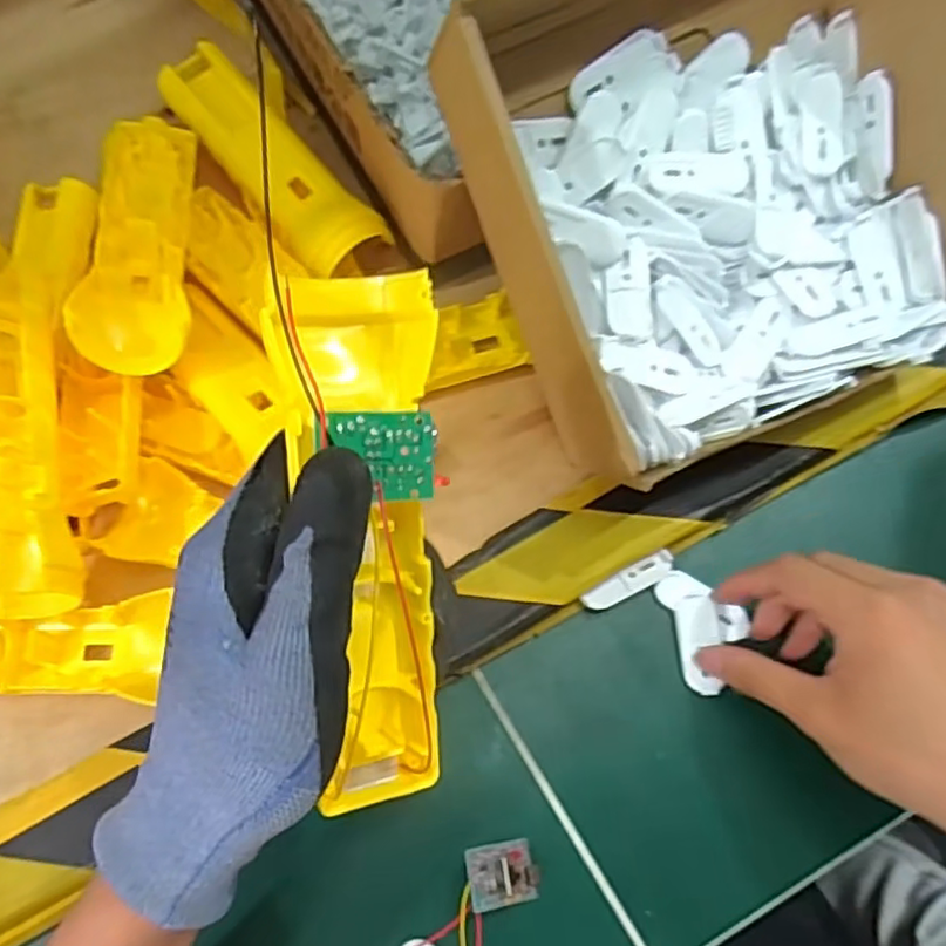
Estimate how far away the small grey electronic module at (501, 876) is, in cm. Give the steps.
Endpoints: (467, 882), (537, 869)
True span ≈ 3.2 cm
Span in pixels = √((537 − 467)² + (882 − 869)²) = 71 px
Focal length ≈ 750 px
Depth = focal length × true span / span in pixels = 750 × 3.2 / 71 = 33.8 cm
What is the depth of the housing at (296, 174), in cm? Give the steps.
Endpoints: (164, 66), (348, 256)
True span ≈ 14.4 cm
Span in pixels = √((348 − 164)² + (256 − 66)²) = 264 px
Depth = focal length × true span / span in pixels = 750 × 14.4 / 264 = 40.9 cm
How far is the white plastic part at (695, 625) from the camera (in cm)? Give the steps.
Endpoints: (675, 569), (719, 695)
True span ≈ 6.6 cm
Span in pixels = √((719 − 675)² + (695 − 569)²) = 133 px
Depth = focal length × true span / span in pixels = 750 × 6.6 / 133 = 37.2 cm
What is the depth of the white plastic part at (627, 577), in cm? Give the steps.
Endpoints: (583, 606), (673, 557)
True span ≈ 5.2 cm
Span in pixels = √((673 − 583)² + (606 − 557)²) = 102 px
Depth = focal length × true span / span in pixels = 750 × 5.2 / 102 = 38.2 cm
